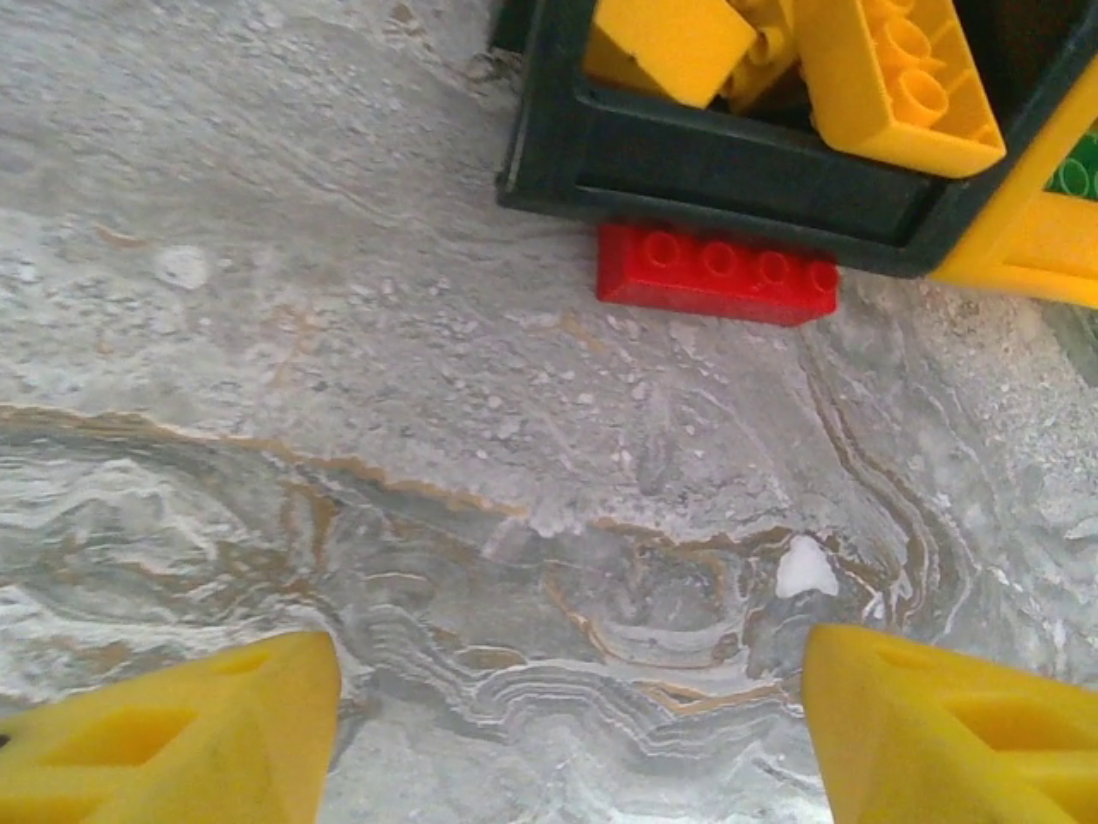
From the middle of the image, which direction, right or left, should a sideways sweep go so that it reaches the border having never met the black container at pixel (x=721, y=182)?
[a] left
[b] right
[a]
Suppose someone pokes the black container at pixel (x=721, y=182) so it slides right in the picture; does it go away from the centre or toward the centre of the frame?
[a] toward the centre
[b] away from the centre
[b]
